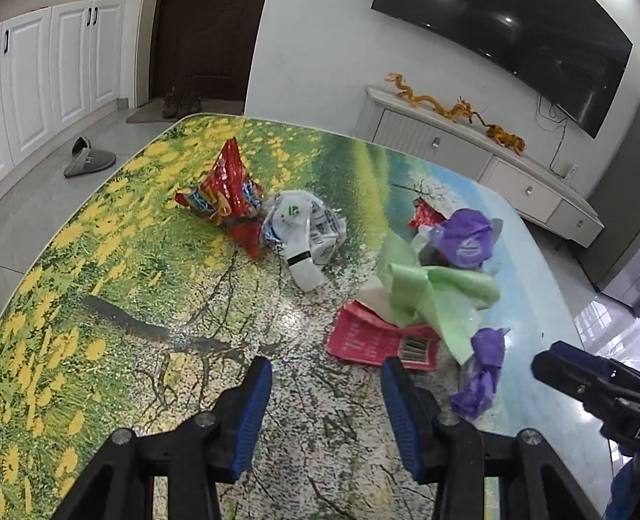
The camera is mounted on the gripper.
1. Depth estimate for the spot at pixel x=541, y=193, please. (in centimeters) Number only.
129.4
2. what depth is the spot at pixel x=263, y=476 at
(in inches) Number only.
4.6
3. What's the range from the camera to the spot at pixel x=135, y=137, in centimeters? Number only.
132.8
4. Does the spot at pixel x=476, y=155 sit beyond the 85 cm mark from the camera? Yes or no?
Yes.
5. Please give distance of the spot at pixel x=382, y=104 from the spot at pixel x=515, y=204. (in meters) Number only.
0.946
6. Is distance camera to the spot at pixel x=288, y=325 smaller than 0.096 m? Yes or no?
No.
